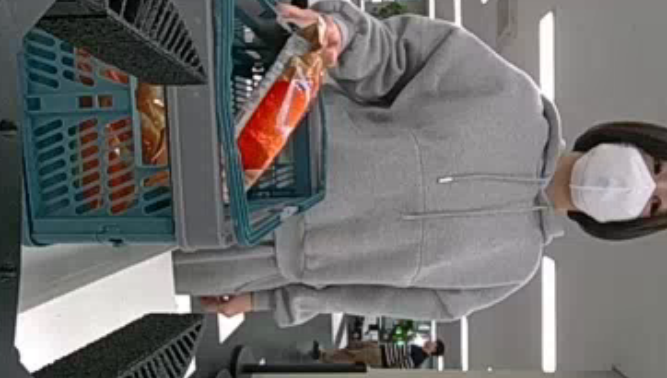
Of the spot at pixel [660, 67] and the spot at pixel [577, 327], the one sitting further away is the spot at pixel [577, 327].
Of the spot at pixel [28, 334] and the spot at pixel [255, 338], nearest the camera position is the spot at pixel [28, 334].
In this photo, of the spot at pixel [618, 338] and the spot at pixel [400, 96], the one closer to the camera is the spot at pixel [400, 96].
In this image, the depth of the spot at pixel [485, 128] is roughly 0.7 m.
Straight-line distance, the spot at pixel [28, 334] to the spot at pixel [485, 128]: 0.7 m.
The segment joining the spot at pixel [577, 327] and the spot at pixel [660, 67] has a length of 2.2 m.
